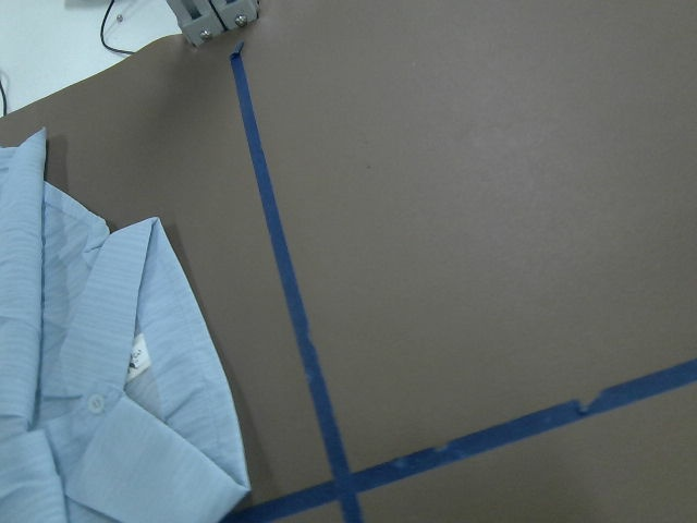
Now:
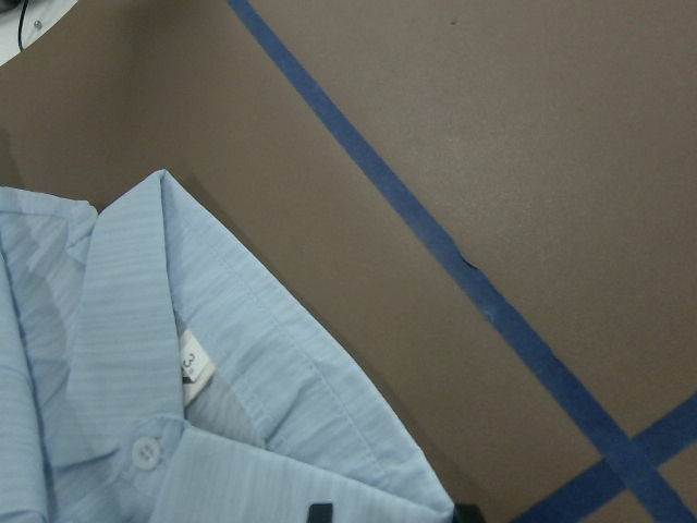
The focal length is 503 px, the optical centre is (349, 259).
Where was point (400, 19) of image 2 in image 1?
[338, 150]
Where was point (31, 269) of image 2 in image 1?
[60, 258]
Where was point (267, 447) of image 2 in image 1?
[165, 421]
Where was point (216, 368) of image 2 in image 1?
[150, 364]
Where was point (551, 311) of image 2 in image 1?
[342, 387]
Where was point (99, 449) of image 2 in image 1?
[71, 392]
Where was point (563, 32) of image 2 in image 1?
[429, 199]
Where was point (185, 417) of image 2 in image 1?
[124, 389]
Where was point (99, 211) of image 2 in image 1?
[110, 232]
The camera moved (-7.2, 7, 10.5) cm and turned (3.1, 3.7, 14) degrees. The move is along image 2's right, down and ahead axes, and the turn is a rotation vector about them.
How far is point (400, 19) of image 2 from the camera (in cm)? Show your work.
In image 1: (338, 150)
Lens distortion: small
Corrected for the turn = (338, 150) rotated by (-3.1, -3.7, -14) degrees = (283, 187)
Parallax in y = 187 − 19 = 168 px
Pixels from centre = 187 − 259 = -72 px
Depth = (focal length × move down − pixels from centre × move ahead) ÷ parallax = (503 × 7 − (-72) × 10.5) ÷ 168 = (3521 − (-756)) ÷ 168 = 4277 ÷ 168 = 25.5 cm
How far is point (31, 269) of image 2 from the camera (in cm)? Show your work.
In image 1: (60, 258)
Lens distortion: small
Corrected for the turn = (60, 258) rotated by (-3.1, -3.7, -14) degrees = (26, 363)
Parallax in y = 363 − 269 = 94 px
Pixels from centre = 363 − 259 = 104 px
Depth = (focal length × move down − pixels from centre × move ahead) ÷ parallax = (503 × 7 − 104 × 10.5) ÷ 94 = (3521 − 1092) ÷ 94 = 2429 ÷ 94 = 25.8 cm
